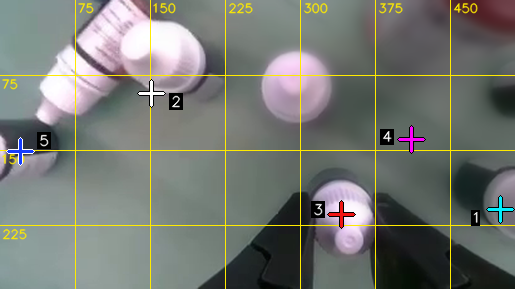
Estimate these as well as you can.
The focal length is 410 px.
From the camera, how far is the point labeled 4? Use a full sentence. The distance between the camera and the point labeled 4 comes out to 132 mm.
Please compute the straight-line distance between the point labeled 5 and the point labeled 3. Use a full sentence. The point labeled 3 lies at a distance from the point labeled 5 of about 99 mm.
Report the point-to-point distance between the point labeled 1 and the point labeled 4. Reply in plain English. Straight-line distance, the point labeled 1 to the point labeled 4: 38 mm.
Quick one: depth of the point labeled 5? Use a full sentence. By my estimate, the point labeled 5 is 131 mm from the camera.
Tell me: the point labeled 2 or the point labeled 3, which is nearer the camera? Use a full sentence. Between the point labeled 2 and the point labeled 3, the one that comes first in depth is the point labeled 3.
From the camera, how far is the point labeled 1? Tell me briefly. The point labeled 1 sits 101 mm from the camera.
